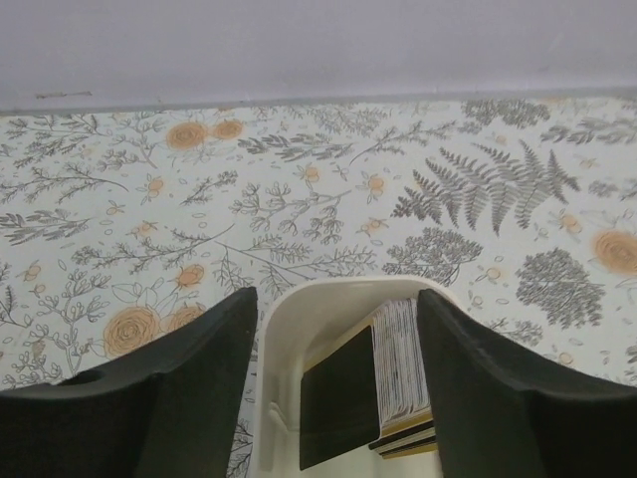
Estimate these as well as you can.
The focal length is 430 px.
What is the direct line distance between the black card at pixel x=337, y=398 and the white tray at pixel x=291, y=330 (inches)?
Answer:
1.8
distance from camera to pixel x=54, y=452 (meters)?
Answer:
0.053
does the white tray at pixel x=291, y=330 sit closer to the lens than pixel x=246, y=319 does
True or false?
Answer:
False.
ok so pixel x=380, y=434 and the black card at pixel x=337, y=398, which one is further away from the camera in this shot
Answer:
black card at pixel x=337, y=398
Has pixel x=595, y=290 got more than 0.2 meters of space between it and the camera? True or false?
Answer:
True.
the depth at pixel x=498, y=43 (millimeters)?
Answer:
380
